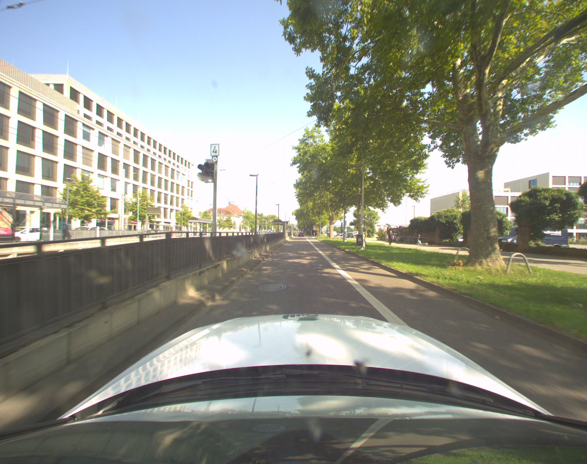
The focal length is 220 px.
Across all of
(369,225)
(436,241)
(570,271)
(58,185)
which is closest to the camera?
(570,271)

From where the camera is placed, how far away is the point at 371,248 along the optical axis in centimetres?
1705

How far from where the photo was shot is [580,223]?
13.5 meters

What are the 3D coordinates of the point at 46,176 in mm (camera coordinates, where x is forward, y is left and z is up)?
(30944, 35421, 7558)

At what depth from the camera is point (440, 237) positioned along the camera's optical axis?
2428 centimetres

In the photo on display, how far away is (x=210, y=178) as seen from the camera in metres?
7.17

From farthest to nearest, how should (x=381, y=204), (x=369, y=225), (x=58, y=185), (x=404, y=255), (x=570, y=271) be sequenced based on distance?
(x=369, y=225)
(x=58, y=185)
(x=381, y=204)
(x=404, y=255)
(x=570, y=271)

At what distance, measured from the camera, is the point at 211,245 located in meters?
6.47

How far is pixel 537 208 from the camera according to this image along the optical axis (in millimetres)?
14498

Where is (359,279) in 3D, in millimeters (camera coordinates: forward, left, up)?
(6929, -1939, -1518)

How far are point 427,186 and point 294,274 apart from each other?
19033 mm

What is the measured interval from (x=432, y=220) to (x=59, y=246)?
103 feet

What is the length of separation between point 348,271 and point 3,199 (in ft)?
59.9

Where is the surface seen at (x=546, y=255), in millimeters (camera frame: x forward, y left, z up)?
(13202, -14982, -1449)

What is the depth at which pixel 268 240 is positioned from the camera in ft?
60.4

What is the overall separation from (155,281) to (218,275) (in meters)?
2.71

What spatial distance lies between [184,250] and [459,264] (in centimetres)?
900

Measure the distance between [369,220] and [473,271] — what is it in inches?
2284

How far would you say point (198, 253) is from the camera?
222 inches

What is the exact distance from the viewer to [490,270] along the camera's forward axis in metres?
7.11

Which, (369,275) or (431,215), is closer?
(369,275)

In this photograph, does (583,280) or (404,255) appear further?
(404,255)

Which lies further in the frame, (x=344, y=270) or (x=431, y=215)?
(x=431, y=215)
